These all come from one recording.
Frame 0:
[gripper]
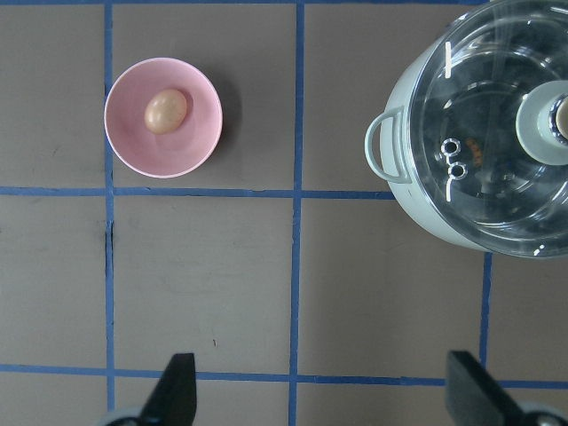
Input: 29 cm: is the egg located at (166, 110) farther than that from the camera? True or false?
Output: true
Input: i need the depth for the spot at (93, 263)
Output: The depth is 52.7 cm.
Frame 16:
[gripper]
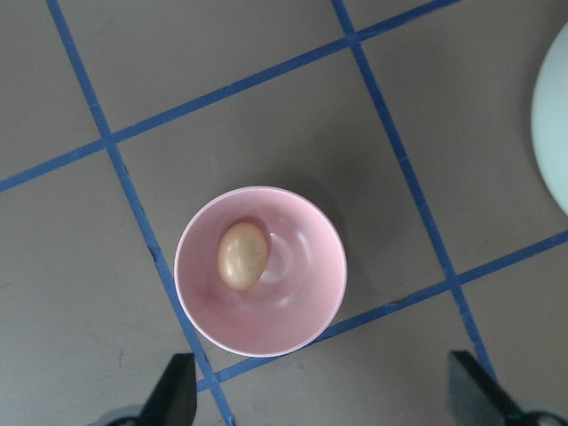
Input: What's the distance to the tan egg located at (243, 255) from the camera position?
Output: The camera is 34.9 cm from the tan egg located at (243, 255).
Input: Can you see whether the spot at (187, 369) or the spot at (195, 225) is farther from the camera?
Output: Looks like the spot at (195, 225).
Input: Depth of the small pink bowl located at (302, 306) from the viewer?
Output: 35.3 cm or so.
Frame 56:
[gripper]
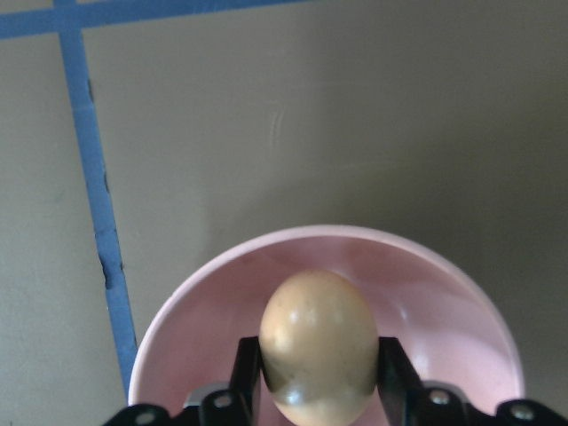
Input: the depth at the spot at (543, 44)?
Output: Approximately 17.1 cm.
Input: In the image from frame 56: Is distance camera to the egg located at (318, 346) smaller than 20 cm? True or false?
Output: true
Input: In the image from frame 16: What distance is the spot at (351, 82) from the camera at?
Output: It's roughly 36.9 cm from the lens.
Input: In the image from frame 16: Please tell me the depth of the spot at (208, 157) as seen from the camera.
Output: The spot at (208, 157) sits about 37.2 cm away.
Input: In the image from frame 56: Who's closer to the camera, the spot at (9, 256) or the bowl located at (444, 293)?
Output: The nearer one is the bowl located at (444, 293).
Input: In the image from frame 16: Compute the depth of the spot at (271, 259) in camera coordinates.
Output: 36.6 cm from the camera.
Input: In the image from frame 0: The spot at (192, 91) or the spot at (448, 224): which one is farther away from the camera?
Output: The spot at (192, 91) is further away.
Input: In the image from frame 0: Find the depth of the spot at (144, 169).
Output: Its depth is about 46.6 cm.
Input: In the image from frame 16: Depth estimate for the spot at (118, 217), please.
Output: The depth is 37.5 cm.
